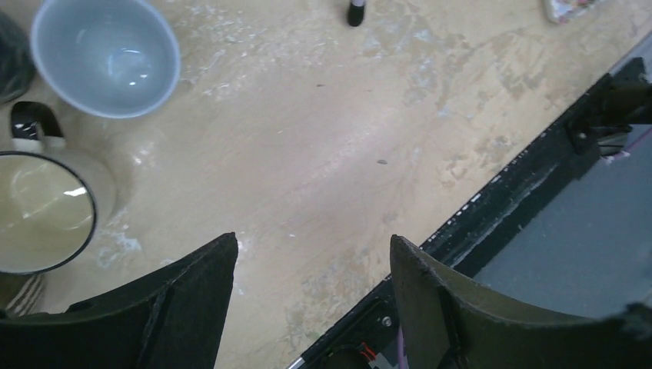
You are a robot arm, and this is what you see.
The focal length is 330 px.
Measured at the fingertips, my distance to the mug located at column 58, row 184 is 11.5in.
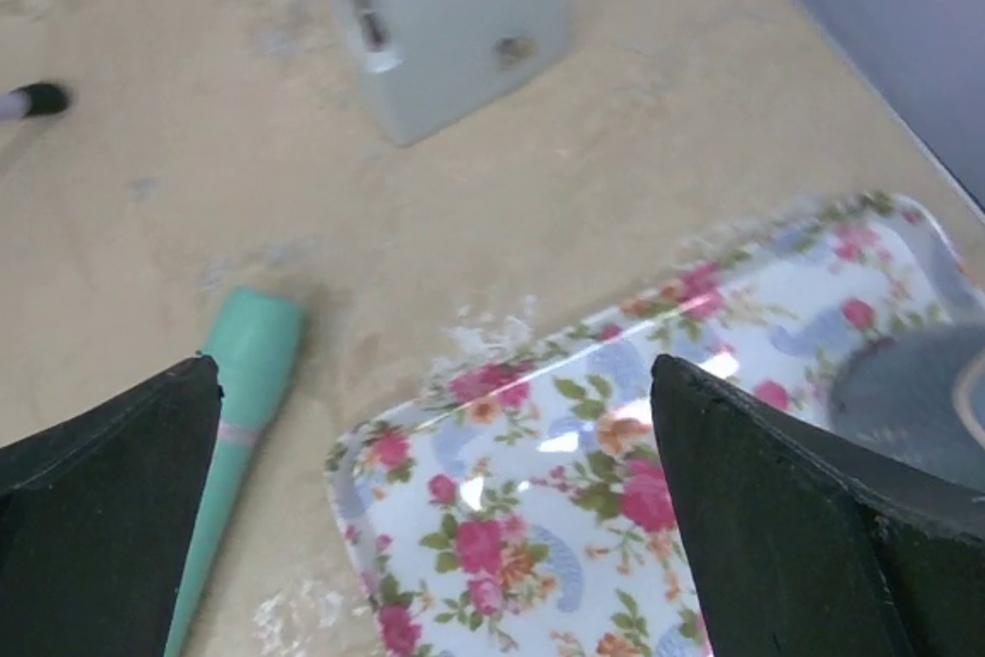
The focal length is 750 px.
Measured at the fingertips, my distance to the tray located at column 498, row 488 is 8.2in.
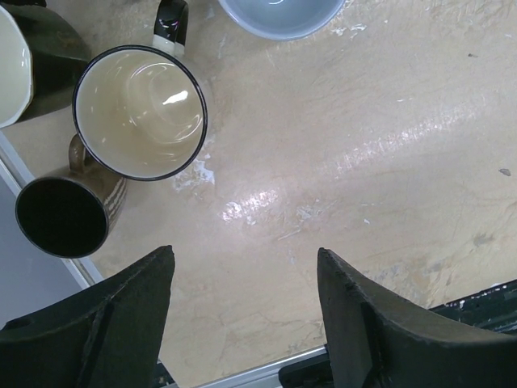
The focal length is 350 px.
Measured at the fingertips, my distance to the mug located at column 69, row 204 is 7.2in.
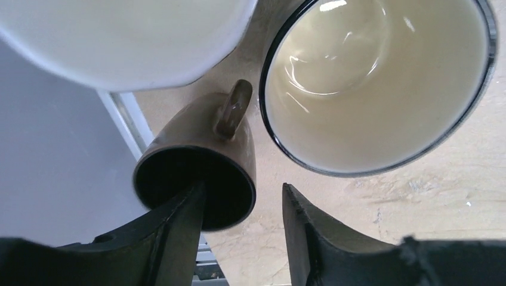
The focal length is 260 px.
Measured at the fingertips, my distance to the mug located at column 378, row 68 is 4.9in.
